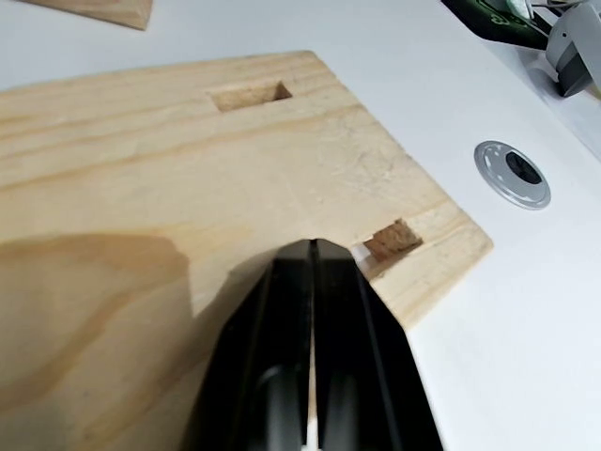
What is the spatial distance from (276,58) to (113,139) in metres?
0.092

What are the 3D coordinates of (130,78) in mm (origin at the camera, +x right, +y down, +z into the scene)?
(-71, -65, 116)

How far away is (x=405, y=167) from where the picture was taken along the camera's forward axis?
0.137 metres

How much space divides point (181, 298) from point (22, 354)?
1.52 inches

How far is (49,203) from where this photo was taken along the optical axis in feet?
0.284

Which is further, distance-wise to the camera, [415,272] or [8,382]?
[415,272]

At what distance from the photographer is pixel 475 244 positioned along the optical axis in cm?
12.8

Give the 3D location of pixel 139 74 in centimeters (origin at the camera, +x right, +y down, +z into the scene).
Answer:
(-6.9, -6.8, 11.8)

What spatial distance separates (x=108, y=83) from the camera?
0.112 meters

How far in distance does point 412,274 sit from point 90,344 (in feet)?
0.348

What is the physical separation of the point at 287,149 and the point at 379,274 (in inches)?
2.53

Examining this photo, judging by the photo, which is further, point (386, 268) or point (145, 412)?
point (386, 268)

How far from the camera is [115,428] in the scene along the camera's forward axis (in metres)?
0.069

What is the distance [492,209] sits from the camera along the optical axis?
20.3 cm

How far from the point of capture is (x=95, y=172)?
3.72 inches

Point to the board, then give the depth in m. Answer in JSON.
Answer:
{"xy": [140, 188], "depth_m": 0.096}

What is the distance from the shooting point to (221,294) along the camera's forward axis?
8.9 cm
